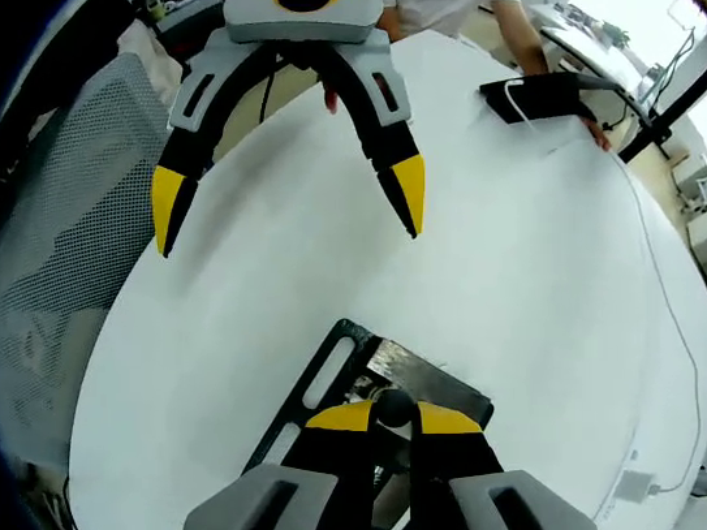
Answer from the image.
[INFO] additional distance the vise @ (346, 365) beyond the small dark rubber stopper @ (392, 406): 68 millimetres.
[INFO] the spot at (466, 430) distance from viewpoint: 74 millimetres.
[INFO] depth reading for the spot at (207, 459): 150 millimetres.
